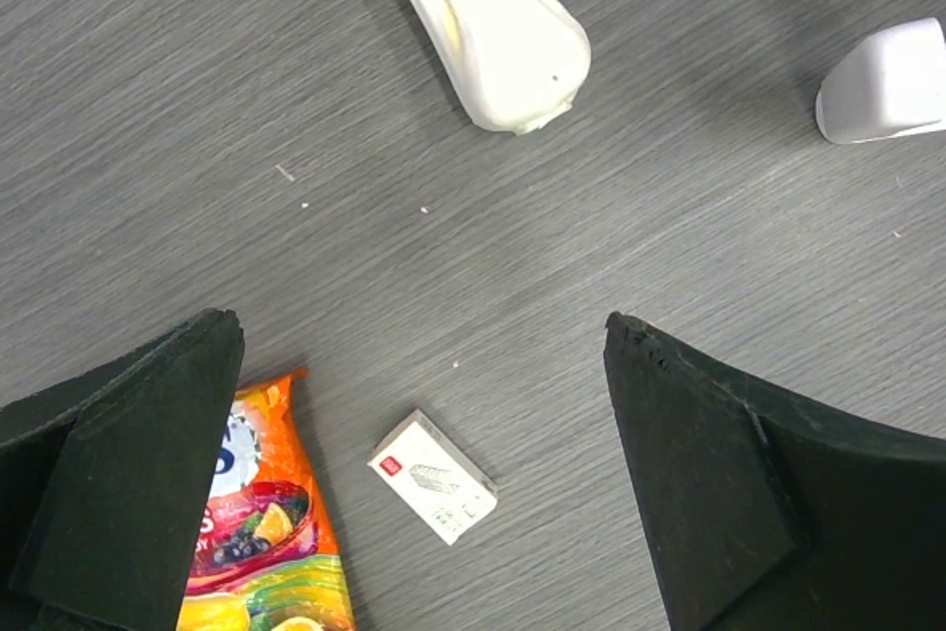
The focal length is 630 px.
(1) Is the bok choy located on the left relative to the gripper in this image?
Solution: no
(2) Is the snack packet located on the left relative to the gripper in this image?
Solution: yes
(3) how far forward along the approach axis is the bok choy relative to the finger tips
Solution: ~121 mm
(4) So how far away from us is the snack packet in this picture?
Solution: ~278 mm
